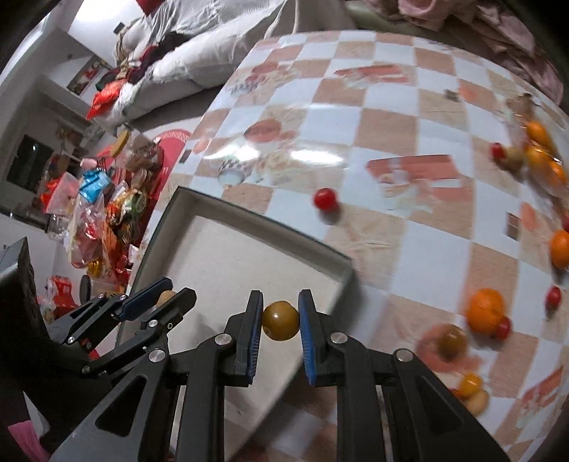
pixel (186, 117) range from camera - 130.5 centimetres.
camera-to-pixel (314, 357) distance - 7.2 centimetres.
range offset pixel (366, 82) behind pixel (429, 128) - 4.3 centimetres.
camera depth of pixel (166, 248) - 24.8 centimetres.
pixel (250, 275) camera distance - 20.1 centimetres.
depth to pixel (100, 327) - 12.7 centimetres.
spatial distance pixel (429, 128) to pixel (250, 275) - 24.1 centimetres.
